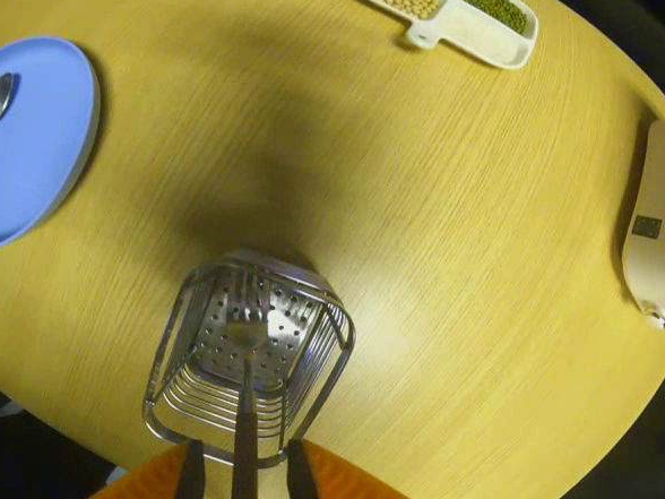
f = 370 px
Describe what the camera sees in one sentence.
A wrist camera looks down at a light wood-grain table with a fork over a metal wire basket, a blue plate at the left, a white divided tray of beans or grains at the top, and part of a pale object at the right edge.
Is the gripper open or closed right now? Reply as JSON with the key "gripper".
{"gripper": "open"}
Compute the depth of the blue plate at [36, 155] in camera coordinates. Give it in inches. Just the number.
8.1
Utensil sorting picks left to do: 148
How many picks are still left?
There are 148 picks left.
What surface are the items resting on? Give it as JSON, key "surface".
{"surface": "light wood-grain table"}
